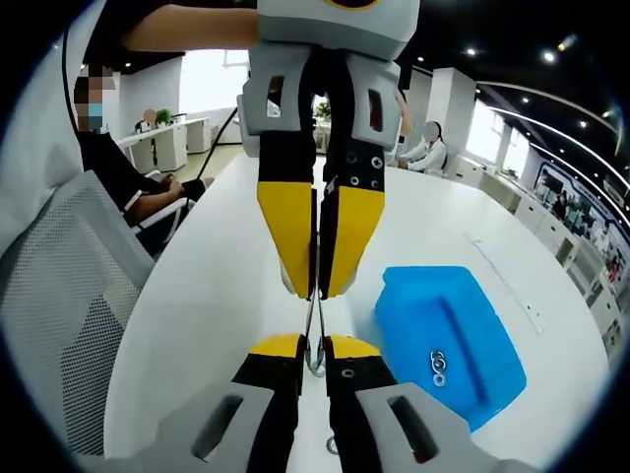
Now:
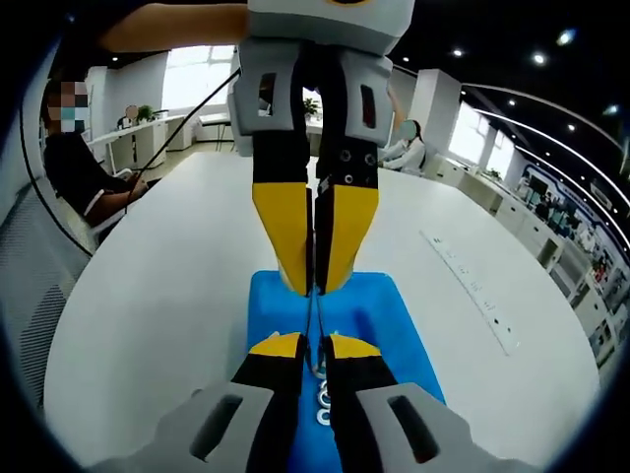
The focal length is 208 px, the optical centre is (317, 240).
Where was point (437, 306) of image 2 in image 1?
[487, 294]
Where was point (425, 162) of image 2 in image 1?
[447, 163]
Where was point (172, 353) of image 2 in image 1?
hidden
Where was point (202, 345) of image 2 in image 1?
hidden
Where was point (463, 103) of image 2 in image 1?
[478, 102]
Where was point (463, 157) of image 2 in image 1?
[480, 156]
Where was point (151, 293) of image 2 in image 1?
[255, 296]
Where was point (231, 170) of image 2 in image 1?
hidden
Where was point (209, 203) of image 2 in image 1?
hidden
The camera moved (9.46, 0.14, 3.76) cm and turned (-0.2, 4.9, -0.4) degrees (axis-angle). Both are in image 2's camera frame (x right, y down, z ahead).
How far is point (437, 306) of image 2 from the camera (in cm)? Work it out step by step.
In image 1: (487, 294)
Lens distortion: too large to triangulate
Estimated depth ≈ 22.5 cm
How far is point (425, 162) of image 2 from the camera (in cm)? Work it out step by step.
In image 1: (447, 163)
Lens distortion: too large to triangulate
Estimated depth ≈ 194.6 cm
